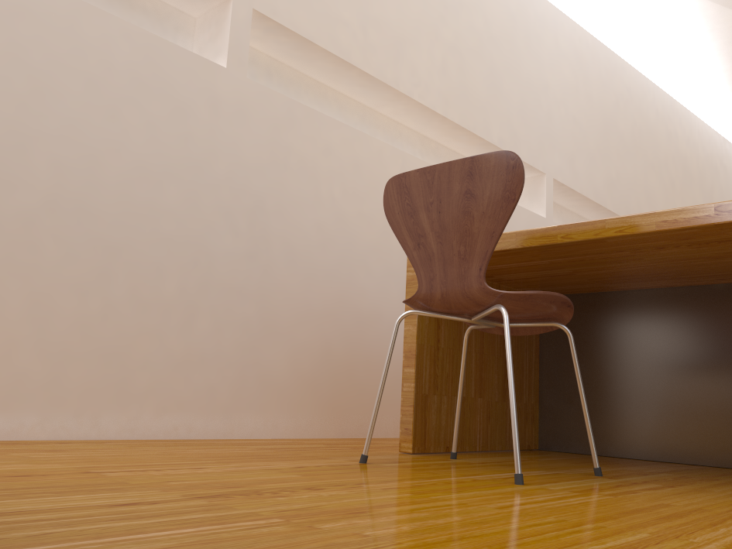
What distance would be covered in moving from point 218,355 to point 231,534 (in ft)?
4.92

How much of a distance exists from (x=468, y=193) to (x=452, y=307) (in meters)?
0.26

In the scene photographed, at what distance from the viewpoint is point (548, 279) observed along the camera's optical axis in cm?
221

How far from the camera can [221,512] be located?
834 mm

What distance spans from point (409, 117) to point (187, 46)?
1.16 m

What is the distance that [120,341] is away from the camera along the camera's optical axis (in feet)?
6.34

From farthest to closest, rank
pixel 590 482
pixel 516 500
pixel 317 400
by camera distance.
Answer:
pixel 317 400 → pixel 590 482 → pixel 516 500

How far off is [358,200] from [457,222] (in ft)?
4.01

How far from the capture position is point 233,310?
7.32ft

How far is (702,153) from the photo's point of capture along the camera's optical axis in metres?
6.19

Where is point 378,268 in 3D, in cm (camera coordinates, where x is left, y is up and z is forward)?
(-5, 3, 278)

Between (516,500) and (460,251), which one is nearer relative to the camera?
(516,500)

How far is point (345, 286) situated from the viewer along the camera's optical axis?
263cm

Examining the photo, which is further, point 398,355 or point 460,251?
point 398,355

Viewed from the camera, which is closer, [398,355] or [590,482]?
[590,482]

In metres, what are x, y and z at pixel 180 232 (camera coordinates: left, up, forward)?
(0.57, 0.13, 2.11)

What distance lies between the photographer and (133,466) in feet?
4.20

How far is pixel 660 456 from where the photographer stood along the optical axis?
2.17 meters

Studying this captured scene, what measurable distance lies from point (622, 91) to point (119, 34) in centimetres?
388

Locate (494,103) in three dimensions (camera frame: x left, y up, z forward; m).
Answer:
(-0.67, 0.89, 3.56)

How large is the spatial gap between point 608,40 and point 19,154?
4.49 metres

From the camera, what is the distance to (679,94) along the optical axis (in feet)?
20.5

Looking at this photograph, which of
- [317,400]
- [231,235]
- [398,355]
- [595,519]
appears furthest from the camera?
[398,355]
